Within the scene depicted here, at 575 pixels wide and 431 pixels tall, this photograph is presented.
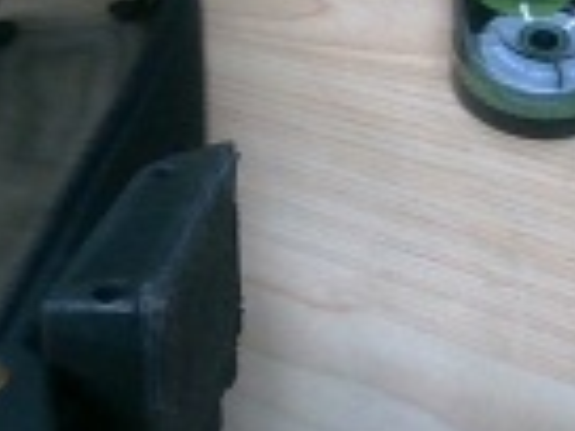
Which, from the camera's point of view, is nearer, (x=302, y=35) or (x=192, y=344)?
(x=192, y=344)

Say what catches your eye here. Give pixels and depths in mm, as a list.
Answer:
- green tape dispenser (539, 40): 233 mm

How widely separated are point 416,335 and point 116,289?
13.3 centimetres

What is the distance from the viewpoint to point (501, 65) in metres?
0.23

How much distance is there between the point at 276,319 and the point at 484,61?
87 millimetres

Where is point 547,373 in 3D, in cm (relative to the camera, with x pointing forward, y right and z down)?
(19.1, 5.5, 3.3)

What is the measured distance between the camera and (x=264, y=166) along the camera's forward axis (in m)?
0.23

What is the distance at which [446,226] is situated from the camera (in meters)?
0.22

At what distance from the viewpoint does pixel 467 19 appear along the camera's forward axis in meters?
0.24

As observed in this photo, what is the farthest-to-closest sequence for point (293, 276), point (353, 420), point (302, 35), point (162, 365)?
point (302, 35) > point (293, 276) > point (353, 420) > point (162, 365)

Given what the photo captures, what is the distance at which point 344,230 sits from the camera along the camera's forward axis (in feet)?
0.72

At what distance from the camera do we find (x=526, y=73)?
8.81 inches

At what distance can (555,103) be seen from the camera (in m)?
0.22

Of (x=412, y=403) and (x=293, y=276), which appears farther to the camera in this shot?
(x=293, y=276)

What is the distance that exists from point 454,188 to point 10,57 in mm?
133

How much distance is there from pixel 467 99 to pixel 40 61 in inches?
4.75

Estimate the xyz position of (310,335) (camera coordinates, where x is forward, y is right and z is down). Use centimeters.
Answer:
(20.2, 0.6, 2.6)

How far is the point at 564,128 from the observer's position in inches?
9.15
